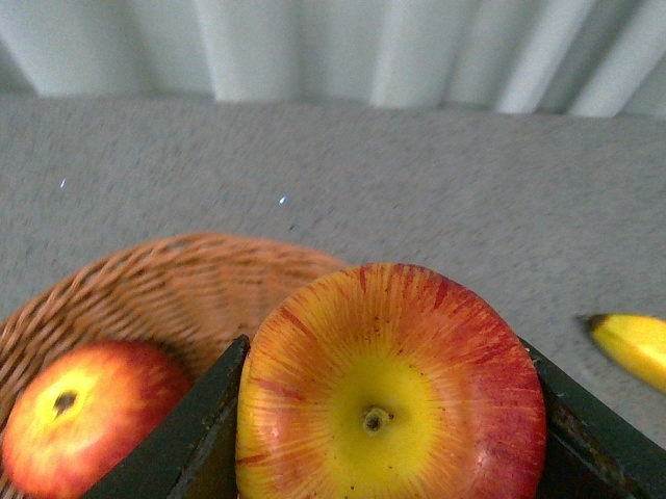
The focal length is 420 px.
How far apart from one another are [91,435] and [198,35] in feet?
0.993

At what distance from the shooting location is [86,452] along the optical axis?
15.2cm

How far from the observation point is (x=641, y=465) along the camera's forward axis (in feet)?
0.199

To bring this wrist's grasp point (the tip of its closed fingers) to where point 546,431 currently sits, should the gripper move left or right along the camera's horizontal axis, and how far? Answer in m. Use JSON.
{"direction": "right", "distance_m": 0.031}

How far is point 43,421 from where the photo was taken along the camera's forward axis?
0.507 ft

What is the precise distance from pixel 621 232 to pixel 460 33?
0.208 m

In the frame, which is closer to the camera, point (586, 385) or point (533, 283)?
point (586, 385)

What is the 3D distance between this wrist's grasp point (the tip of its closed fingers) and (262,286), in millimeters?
127

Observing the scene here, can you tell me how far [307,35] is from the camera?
0.358 m

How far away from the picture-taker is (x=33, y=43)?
1.088 feet

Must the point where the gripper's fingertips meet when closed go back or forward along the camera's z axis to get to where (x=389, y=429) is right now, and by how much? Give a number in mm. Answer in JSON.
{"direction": "back", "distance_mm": 26}

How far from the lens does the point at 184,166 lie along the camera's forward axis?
1.087 ft

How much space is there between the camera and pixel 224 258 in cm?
21.2

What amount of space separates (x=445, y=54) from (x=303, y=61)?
0.415 feet

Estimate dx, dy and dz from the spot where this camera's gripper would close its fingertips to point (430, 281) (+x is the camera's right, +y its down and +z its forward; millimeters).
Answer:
(10, -16, -20)

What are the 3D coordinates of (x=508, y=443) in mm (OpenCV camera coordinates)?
(30, 32, 70)

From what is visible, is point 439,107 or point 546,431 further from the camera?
point 439,107

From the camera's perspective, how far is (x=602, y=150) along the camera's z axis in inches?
14.57

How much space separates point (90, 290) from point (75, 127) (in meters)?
0.223

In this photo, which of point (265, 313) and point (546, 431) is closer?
point (546, 431)

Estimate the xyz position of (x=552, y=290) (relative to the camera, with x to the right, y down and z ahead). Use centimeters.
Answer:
(15.4, 2.5, 29.0)

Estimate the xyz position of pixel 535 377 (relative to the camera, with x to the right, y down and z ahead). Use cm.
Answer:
(3.8, 2.3, 7.6)

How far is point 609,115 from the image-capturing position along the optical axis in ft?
1.301

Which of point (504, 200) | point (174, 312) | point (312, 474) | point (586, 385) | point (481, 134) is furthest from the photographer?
point (481, 134)

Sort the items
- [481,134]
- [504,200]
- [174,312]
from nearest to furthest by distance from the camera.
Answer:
[174,312]
[504,200]
[481,134]

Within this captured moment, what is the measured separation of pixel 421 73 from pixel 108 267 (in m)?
0.299

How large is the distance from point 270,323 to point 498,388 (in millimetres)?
43
